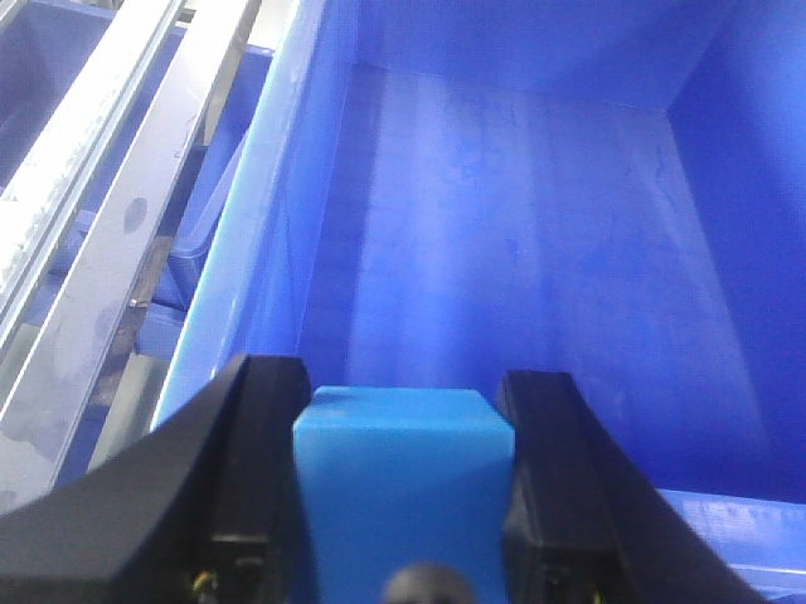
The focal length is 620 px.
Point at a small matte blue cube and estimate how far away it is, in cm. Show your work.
Position in the image: (403, 492)
Edges: (404, 389), (404, 566)
Size in pixels = 566 - 389 = 177 px
True size ~ 2.9 cm
Distance from the camera = focal length * true size / size in pixels = 620 * 2.9 / 177 = 10.2 cm
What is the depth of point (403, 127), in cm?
54.3
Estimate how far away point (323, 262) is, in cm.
44.1
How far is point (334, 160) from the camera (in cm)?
50.8
